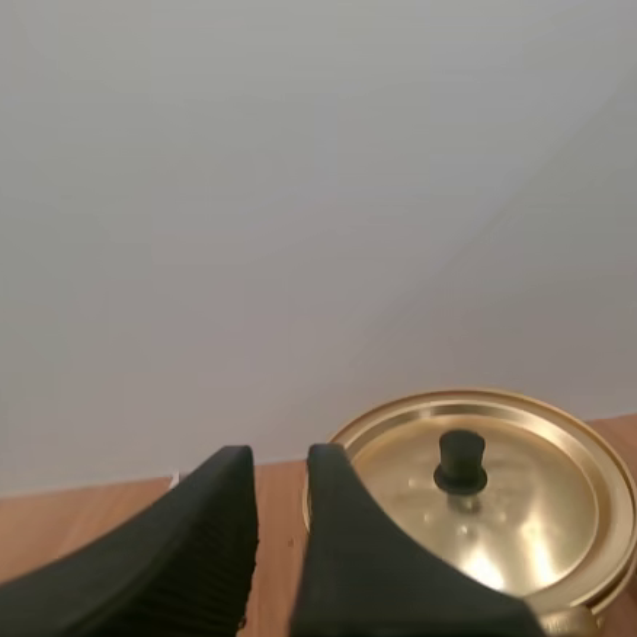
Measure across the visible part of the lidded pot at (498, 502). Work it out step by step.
True size: about 16.6 cm
Edge pixels: (389, 402), (631, 576)
Size in the image = sqrt((631 - 389)^2 + (576 - 402)^2) = 298 px
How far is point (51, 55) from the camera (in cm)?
39.7
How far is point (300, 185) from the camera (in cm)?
43.6
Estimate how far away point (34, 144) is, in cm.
41.6
